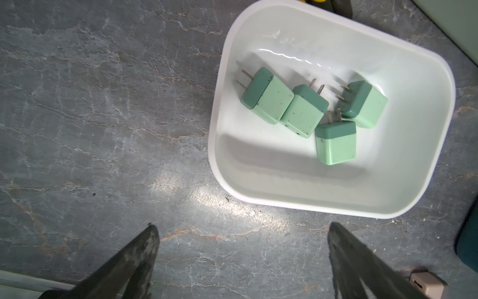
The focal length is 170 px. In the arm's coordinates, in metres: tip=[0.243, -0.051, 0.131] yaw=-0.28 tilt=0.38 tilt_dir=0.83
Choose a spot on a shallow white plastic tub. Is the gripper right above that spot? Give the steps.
Shallow white plastic tub: pixel (287, 36)
Spot straight below the gripper: (229, 198)
Offset right in the image ≈ 0.065 m
Offset up in the image ≈ 0.144 m
Image right, in the arm's axes = (cos(yaw), sin(yaw)) = (cos(-0.28), sin(-0.28)) = (0.961, -0.276)
Image up, in the arm's axes = (-sin(yaw), cos(yaw)) = (0.276, 0.961)
Move = offset right · image right + offset up · image up = 0.065 · (0.961, -0.276) + 0.144 · (0.276, 0.961) = (0.102, 0.120) m
Target = tip + move = (0.243, -0.051) + (0.102, 0.120) = (0.345, 0.069) m
Length of the move = √(0.102² + 0.120²) = 0.157 m
Lined up (within 0.02 m)? 0.157 ≥ 0.02, so no
